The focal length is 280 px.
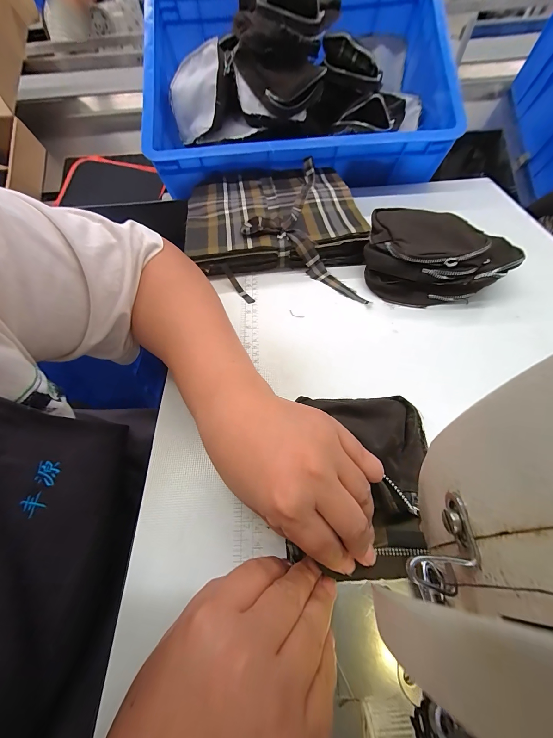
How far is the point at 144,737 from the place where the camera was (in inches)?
4.26

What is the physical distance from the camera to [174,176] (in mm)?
484

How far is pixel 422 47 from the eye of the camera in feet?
1.761

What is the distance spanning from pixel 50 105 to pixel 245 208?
0.800m

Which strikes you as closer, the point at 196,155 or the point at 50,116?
the point at 196,155

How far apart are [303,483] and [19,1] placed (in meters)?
1.152

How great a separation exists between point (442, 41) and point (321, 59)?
0.713ft

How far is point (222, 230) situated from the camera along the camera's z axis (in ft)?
1.300

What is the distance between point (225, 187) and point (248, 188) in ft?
0.122

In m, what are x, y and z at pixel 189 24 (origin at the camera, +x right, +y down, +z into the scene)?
(-0.164, -0.653, 0.522)

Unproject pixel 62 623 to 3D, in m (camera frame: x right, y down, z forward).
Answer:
(-0.161, 0.190, 0.212)

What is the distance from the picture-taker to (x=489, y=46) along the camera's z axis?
74.9 cm

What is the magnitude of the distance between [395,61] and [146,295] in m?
0.759

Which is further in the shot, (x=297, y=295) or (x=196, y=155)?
(x=196, y=155)

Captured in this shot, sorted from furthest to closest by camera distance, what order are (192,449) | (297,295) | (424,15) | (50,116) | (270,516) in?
(50,116) → (424,15) → (297,295) → (192,449) → (270,516)

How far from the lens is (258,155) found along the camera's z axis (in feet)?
1.493

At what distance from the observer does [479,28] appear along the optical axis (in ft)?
2.334

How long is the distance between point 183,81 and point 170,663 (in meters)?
0.736

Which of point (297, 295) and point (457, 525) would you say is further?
point (297, 295)

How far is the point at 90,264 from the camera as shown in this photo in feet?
0.738

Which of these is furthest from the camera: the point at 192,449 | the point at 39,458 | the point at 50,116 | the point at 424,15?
the point at 50,116

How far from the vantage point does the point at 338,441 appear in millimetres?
181

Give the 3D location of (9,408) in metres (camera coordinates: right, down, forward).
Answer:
(-0.184, 0.027, 0.193)
